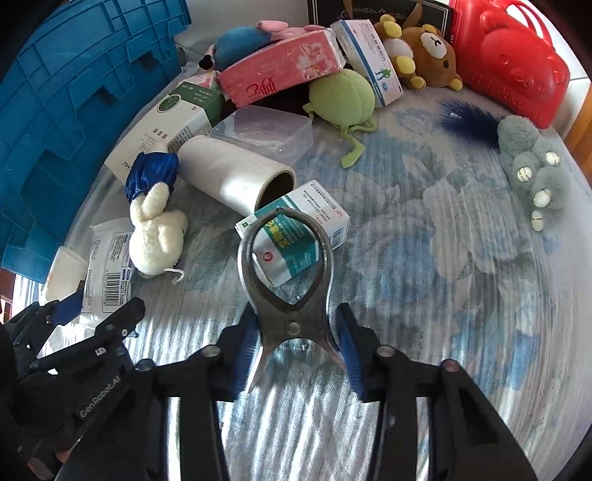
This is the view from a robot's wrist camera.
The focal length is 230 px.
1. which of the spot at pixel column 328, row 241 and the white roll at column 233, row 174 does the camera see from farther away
The white roll at column 233, row 174
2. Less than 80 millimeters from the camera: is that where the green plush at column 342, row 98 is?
No
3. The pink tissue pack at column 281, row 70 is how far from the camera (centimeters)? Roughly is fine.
Approximately 16 centimeters
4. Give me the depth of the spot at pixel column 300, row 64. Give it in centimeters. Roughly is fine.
Approximately 15 centimeters
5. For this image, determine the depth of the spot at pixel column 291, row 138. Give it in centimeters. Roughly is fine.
Approximately 17 centimeters
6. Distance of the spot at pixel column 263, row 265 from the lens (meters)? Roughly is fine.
Approximately 0.12 meters
